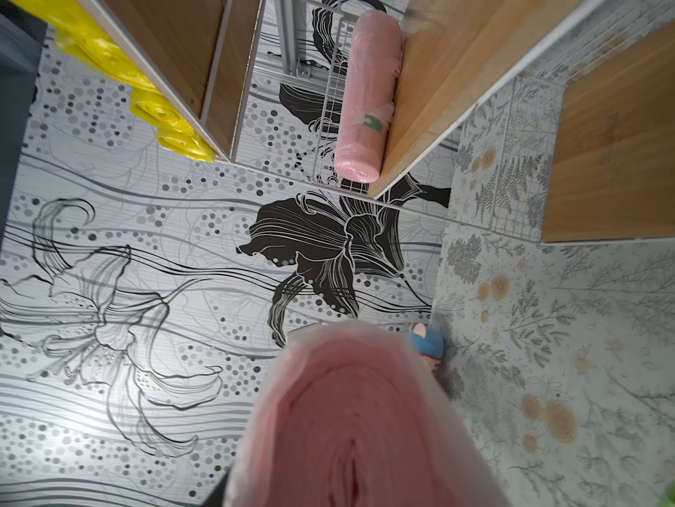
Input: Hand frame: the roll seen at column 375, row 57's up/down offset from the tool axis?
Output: 12.3 cm up.
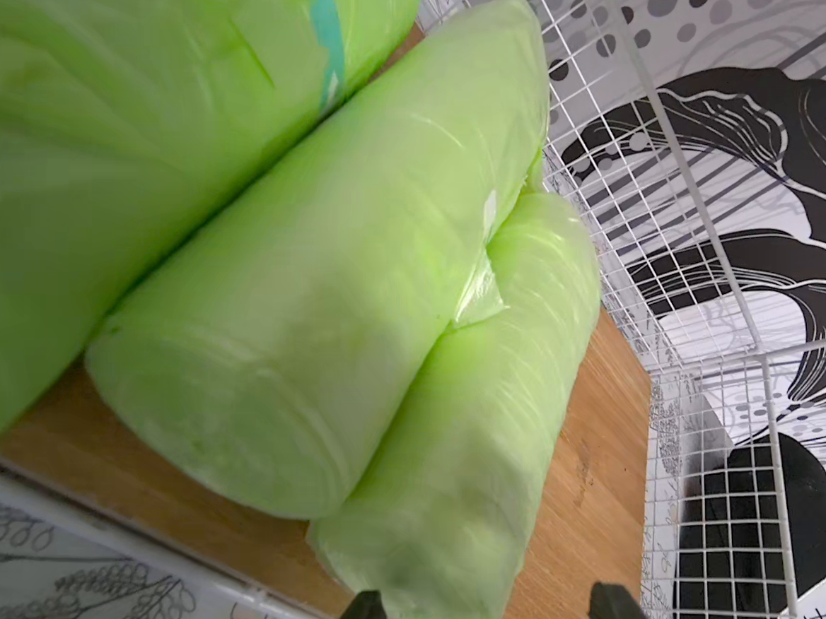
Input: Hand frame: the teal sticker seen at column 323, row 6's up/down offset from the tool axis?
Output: 10.0 cm up.
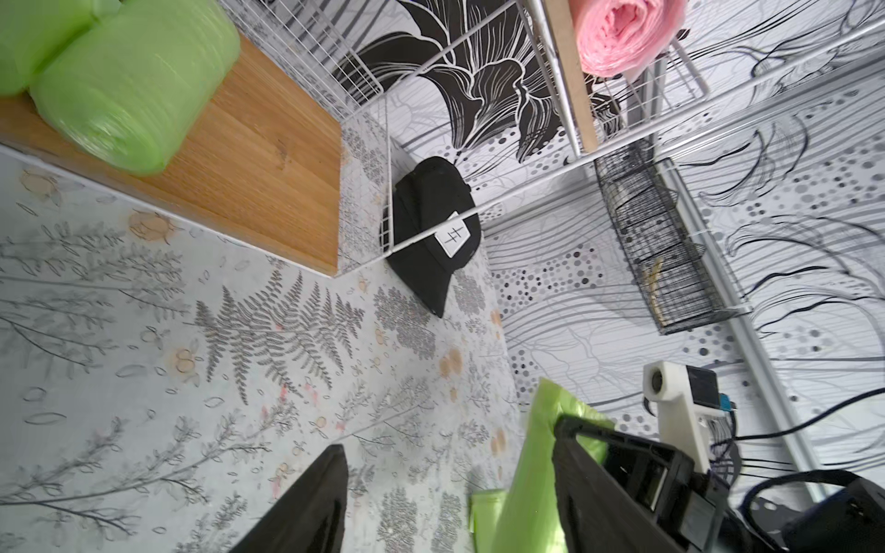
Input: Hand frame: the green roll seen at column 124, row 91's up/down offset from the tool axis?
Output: 9.6 cm up.
